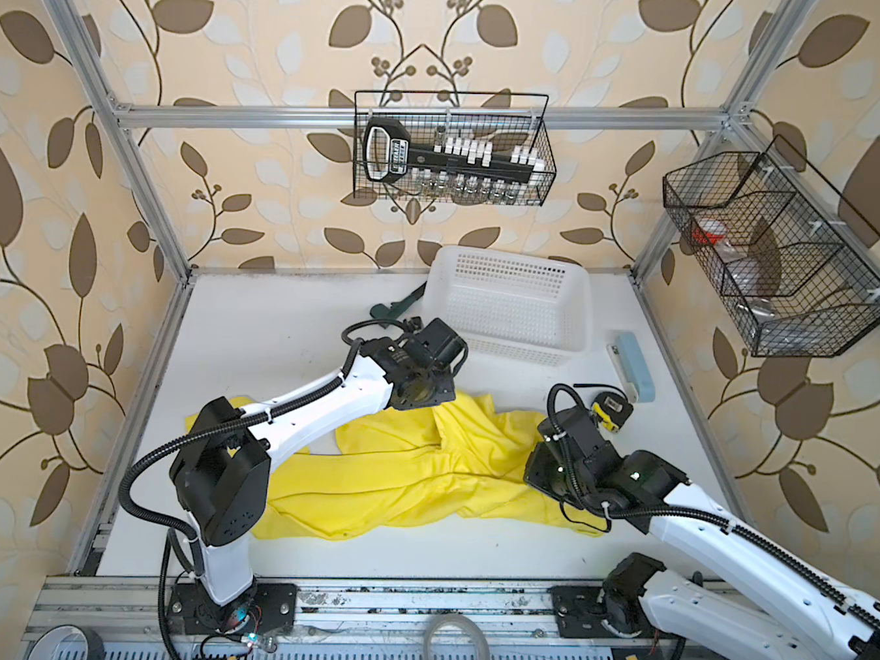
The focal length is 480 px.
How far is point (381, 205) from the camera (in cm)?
111.7
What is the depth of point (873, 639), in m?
0.406
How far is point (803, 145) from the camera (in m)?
0.789
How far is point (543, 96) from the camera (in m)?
0.886
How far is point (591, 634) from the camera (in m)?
0.732
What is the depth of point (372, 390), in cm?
56.2
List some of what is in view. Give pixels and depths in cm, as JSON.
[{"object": "aluminium base rail", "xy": [128, 625], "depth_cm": 75.0}, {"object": "red item in basket", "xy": [706, 232], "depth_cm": 82.6}, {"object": "clear tape roll", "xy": [481, 643], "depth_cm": 69.4}, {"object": "black tool in basket", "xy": [389, 151], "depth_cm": 86.2}, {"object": "black tape roll", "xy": [64, 659], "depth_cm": 71.9}]
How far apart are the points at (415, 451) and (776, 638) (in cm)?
53.5
